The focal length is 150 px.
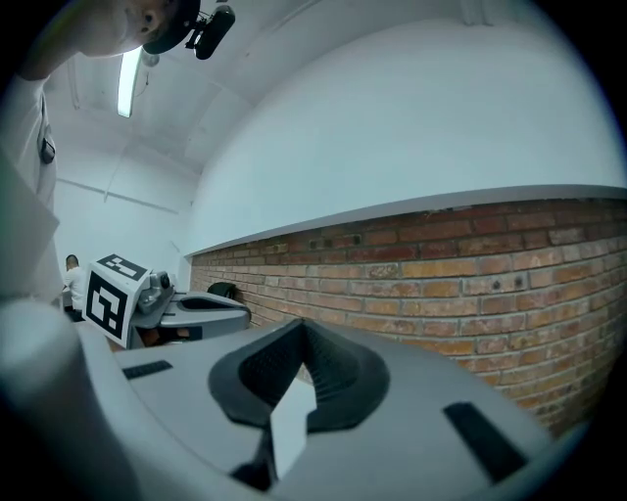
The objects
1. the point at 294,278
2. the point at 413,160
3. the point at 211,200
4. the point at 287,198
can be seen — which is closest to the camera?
the point at 413,160

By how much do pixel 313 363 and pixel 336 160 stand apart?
536 millimetres

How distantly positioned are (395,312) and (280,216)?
0.529 m

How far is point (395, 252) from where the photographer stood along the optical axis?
1.436 feet

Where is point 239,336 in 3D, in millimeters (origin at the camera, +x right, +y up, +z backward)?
(-42, -51, -76)

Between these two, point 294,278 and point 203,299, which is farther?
point 294,278

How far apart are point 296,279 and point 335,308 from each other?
8.74 inches

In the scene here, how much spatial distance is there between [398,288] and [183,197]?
2.965 meters

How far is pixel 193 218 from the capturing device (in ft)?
5.546

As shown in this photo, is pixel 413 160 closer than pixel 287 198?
Yes

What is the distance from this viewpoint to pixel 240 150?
3.424 ft

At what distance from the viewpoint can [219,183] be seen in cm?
117.9

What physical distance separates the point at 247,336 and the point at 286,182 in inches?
24.18

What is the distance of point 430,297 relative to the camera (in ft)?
1.159

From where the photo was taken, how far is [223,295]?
77.2 cm

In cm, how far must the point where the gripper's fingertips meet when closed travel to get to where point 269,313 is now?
70.5

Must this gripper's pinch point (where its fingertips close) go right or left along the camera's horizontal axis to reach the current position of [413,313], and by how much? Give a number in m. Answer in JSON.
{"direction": "right", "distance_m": 0.315}

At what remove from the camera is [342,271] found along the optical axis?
1.759ft

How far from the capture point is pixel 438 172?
0.893 ft

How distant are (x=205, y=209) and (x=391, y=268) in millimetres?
1696

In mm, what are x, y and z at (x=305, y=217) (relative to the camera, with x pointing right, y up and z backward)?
(-20, 109, -495)

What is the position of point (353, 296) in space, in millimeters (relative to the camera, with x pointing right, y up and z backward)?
(147, -162, -496)

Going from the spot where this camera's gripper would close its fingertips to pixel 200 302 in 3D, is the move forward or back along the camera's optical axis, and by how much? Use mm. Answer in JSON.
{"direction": "forward", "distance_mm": 77}

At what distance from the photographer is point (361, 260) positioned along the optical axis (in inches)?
19.75

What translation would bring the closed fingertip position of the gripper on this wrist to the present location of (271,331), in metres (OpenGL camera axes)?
(-0.019, -0.001, 0.017)

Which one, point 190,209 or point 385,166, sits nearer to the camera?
point 385,166

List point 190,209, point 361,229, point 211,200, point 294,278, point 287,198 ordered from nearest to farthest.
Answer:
point 361,229, point 287,198, point 294,278, point 211,200, point 190,209
